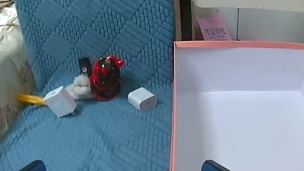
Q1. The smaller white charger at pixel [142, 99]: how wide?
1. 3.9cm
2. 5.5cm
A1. 2.

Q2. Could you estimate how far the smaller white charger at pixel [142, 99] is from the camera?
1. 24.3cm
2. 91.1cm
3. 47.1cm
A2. 3.

